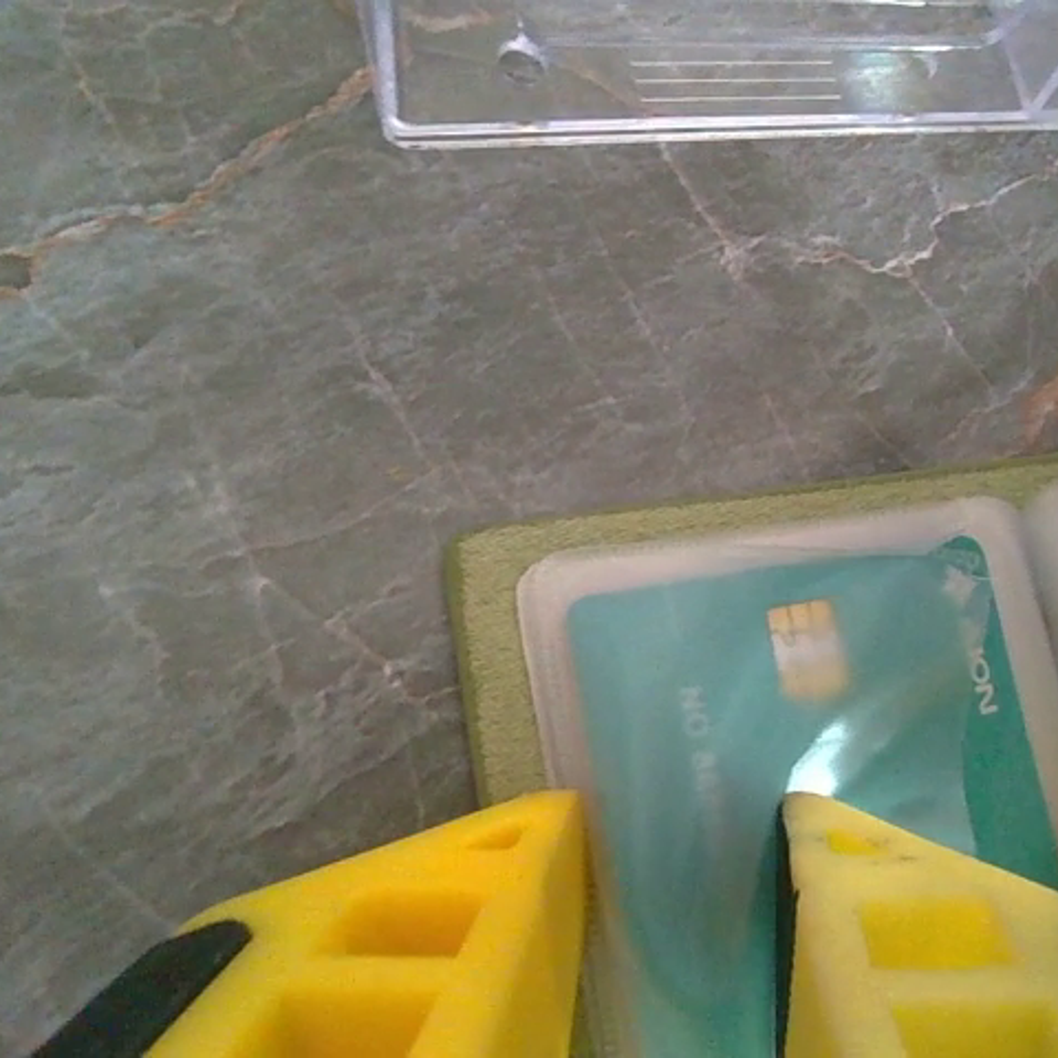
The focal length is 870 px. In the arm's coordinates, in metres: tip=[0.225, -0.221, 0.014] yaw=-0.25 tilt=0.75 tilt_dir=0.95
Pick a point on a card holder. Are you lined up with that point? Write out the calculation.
Card holder: pixel (486, 660)
Where the gripper would land if lowered vertically: (672, 852)
Offset right in the picture ~ -0.021 m
Offset up in the picture ~ 0.021 m
Picture right, in the arm's axes = (cos(yaw), sin(yaw)) = (cos(-0.25), sin(-0.25)) = (0.969, -0.247)
Picture up, in the arm's axes = (-sin(yaw), cos(yaw)) = (0.247, 0.969)
Move = offset right * picture right + offset up * picture up = -0.021 * (0.969, -0.247) + 0.021 * (0.247, 0.969) = (-0.015, 0.026) m
Target = tip + move = (0.225, -0.221) + (-0.015, 0.026) = (0.210, -0.195) m
Distance to move = sqrt((-0.015)**2 + 0.026**2) = 0.030 m
Lined up (within 0.02 m)? 0.030 >= 0.02, so no
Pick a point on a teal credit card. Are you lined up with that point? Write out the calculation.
Teal credit card: pixel (847, 706)
Where the gripper would land if lowered vertically: (672, 852)
Offset right in the picture ~ 0.020 m
Offset up in the picture ~ 0.015 m
Picture right, in the arm's axes = (cos(yaw), sin(yaw)) = (cos(-0.25), sin(-0.25)) = (0.969, -0.247)
Picture up, in the arm's axes = (-sin(yaw), cos(yaw)) = (0.247, 0.969)
Move = offset right * picture right + offset up * picture up = 0.020 * (0.969, -0.247) + 0.015 * (0.247, 0.969) = (0.023, 0.010) m
Target = tip + move = (0.225, -0.221) + (0.023, 0.010) = (0.248, -0.211) m
Distance to move = sqrt(0.023**2 + 0.010**2) = 0.025 m
Lined up (within 0.02 m)? 0.025 >= 0.02, so no
